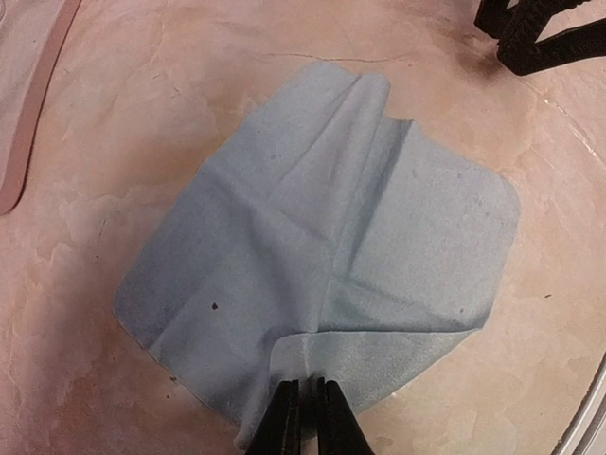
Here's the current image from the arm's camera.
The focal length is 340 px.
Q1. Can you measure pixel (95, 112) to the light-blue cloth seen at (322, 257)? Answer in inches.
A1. About 4.8 in.

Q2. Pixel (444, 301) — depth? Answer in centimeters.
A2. Close to 10.9 cm.

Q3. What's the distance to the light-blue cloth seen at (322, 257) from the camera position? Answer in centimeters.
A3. Maybe 11.0 cm.

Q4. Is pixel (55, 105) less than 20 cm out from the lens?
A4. Yes

